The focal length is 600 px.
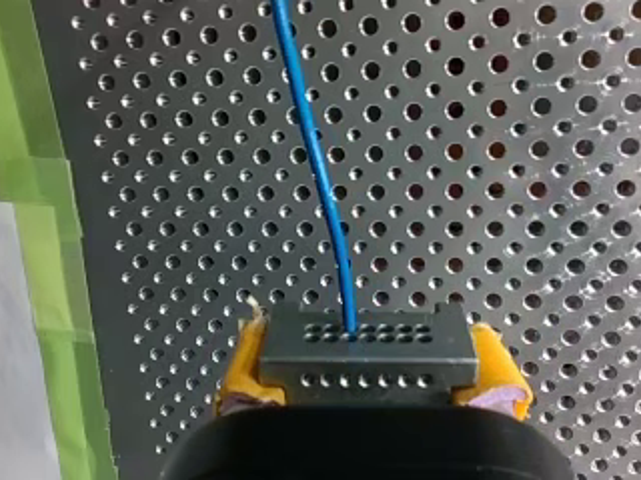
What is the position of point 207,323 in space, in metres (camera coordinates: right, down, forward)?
(-0.067, 0.049, 0.361)

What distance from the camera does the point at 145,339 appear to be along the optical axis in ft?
1.229

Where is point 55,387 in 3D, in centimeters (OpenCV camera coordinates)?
(-17.2, 9.6, 40.4)

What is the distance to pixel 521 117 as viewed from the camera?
0.284m

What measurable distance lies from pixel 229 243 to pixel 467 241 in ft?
0.430

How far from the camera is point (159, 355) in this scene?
380 mm

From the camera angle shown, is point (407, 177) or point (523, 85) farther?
point (407, 177)

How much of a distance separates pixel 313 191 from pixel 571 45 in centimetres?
14.2

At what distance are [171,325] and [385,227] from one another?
144mm

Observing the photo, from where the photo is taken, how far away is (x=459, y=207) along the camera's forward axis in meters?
0.304

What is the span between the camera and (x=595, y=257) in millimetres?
296

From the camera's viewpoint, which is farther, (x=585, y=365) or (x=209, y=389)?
(x=209, y=389)

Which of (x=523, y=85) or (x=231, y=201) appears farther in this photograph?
(x=231, y=201)

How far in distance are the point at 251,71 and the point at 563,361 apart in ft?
0.735

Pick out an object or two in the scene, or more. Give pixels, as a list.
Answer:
- blue cable (317, 171)
- dark grey connector (367, 341)

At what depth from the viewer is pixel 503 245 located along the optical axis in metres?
0.305

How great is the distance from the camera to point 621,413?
31.9 centimetres

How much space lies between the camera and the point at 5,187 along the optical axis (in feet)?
1.190
